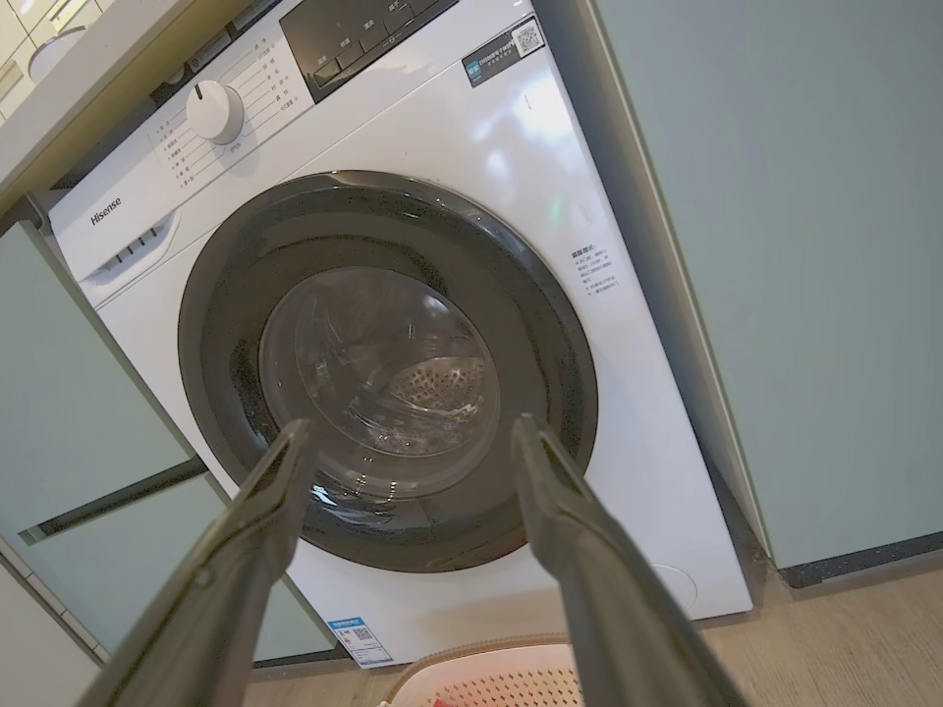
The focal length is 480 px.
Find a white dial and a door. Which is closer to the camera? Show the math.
White dial: pixel (215, 111), depth: about 46.8 cm
Door: pixel (387, 369), depth: about 57.6 cm
Compare the depths: 46.8 < 57.6
Closer: white dial
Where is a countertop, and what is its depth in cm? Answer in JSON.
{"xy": [9, 167], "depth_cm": 51.6}
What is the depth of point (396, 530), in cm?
61.4
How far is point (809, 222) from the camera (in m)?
0.416
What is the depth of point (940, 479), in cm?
48.2
